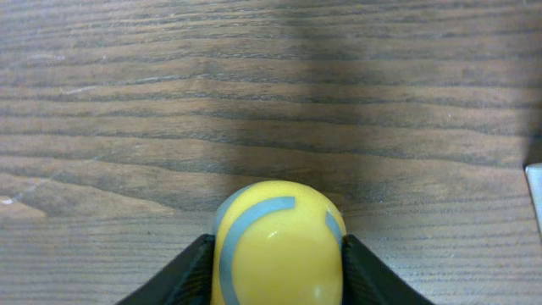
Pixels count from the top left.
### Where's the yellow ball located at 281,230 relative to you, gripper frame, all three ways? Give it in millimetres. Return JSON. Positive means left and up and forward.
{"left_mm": -3, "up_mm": 17, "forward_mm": -8}

